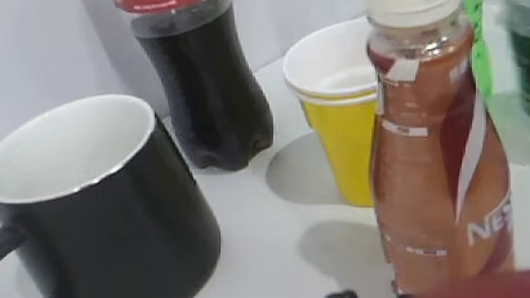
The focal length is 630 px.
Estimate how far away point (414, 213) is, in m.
0.234
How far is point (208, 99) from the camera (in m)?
0.368
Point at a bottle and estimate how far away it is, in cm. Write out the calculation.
Location: (440, 161)
Edges: (376, 122), (484, 106)
Apparent size = √((484 − 376)² + (122 − 106)²) = 109 px
Actual size ≈ 3.9 cm
Depth = focal length × actual size ÷ apparent size = 630 × 3.9 ÷ 109 = 22.5 cm
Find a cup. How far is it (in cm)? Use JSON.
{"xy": [98, 204], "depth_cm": 26.9}
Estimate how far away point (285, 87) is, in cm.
46.6
